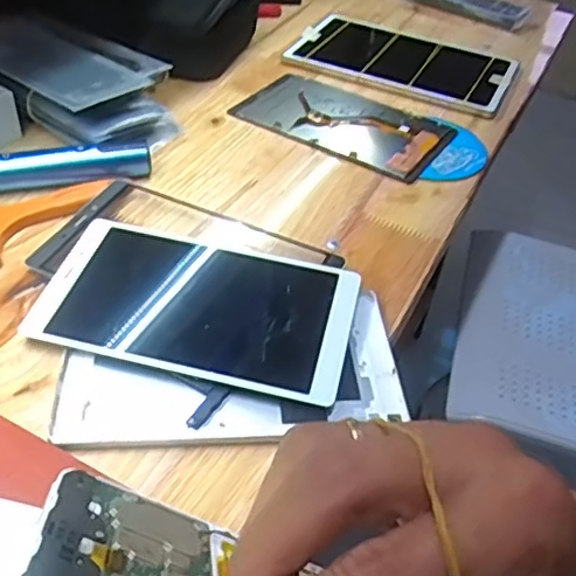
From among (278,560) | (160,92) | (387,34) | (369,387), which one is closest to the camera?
(278,560)

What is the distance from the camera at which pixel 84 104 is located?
0.533 m

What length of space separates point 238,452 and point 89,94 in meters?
0.326

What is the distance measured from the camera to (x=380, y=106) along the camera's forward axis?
2.243 ft

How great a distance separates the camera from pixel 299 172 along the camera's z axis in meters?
0.598

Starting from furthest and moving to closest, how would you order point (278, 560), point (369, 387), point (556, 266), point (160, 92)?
1. point (556, 266)
2. point (160, 92)
3. point (369, 387)
4. point (278, 560)

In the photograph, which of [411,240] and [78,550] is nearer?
[78,550]

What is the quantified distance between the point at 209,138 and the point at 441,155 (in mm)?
215

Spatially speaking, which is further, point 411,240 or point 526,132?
point 526,132

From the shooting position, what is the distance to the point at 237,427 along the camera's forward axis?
1.297 ft

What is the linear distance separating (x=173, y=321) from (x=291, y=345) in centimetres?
7.9

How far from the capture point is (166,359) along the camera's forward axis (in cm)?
41.5

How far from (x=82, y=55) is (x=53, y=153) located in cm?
12.3

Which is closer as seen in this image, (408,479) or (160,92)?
(408,479)

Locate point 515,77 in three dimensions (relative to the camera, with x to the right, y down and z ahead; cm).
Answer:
(25.2, -23.3, 74.2)

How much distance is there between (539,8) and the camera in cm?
87.8

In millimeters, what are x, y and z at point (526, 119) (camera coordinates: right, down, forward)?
(642, -453, 1807)

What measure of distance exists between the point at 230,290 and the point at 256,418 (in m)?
0.097

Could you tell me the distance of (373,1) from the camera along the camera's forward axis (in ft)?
2.881

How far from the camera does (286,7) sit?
2.796ft

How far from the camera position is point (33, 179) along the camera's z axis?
52.9 cm

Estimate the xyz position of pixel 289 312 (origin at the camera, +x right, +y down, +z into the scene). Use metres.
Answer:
(0.001, 0.016, 0.444)

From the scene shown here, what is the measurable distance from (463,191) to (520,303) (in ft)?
1.083
